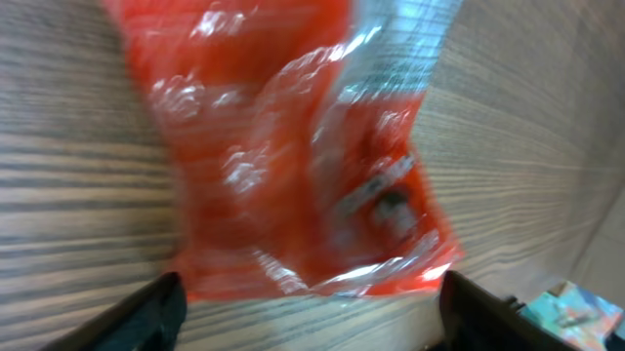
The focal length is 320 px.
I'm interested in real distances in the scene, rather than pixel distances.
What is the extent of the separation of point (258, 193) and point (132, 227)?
4.6cm

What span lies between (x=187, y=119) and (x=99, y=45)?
3.0 centimetres

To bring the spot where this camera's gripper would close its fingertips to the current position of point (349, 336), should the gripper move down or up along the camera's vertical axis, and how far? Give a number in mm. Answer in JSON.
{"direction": "down", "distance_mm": 87}

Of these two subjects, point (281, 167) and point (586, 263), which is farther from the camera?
point (586, 263)

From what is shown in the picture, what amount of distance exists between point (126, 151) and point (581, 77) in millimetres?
372

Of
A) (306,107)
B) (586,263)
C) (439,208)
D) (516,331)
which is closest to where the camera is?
(516,331)

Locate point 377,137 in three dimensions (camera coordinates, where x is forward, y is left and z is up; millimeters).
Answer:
(151, -30, 18)

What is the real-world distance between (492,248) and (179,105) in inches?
14.02

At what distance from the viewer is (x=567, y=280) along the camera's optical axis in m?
0.765

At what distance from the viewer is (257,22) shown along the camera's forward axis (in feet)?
0.336

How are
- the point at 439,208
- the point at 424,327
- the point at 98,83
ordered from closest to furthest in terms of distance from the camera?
the point at 98,83 → the point at 439,208 → the point at 424,327

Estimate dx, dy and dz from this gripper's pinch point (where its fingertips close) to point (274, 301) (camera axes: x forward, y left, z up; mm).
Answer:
(75, 20, -34)

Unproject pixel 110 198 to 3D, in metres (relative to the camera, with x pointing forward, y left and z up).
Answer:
(0.102, 0.066, -0.007)

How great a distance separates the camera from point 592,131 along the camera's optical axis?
38.2 cm

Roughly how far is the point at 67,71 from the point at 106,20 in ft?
0.056

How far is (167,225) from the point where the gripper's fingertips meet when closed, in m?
0.060

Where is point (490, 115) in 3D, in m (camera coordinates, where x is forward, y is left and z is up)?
(0.222, -0.125, 0.043)

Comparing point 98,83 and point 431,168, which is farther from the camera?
point 431,168

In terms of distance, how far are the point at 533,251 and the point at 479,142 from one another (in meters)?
0.332

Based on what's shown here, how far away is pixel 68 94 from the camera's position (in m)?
0.085

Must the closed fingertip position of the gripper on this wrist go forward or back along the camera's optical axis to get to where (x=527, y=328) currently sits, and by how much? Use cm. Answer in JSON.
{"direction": "back", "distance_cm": 3.4}

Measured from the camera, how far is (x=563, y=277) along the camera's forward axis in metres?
0.726

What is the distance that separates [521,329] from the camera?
0.200ft

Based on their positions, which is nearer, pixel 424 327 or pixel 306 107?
pixel 306 107

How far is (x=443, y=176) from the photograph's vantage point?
220 mm

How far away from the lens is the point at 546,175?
35.2 cm

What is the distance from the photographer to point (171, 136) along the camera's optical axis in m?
0.104
